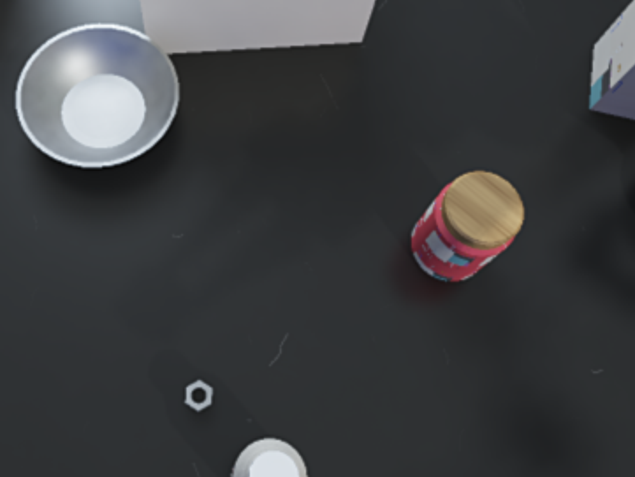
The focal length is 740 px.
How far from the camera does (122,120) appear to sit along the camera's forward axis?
2.074ft

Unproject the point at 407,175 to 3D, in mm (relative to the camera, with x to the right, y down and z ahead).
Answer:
(77, -56, 655)

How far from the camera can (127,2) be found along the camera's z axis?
0.675m

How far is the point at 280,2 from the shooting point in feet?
2.014

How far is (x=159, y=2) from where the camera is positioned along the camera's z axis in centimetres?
58.9

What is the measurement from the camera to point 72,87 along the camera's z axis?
0.636 metres

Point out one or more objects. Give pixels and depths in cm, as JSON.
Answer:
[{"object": "bowl", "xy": [97, 95], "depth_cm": 63.7}]

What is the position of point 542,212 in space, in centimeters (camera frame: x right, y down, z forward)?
(19.2, -2.4, 66.0)

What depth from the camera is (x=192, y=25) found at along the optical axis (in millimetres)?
627

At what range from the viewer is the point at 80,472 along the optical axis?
546mm

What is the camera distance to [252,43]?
2.188 feet
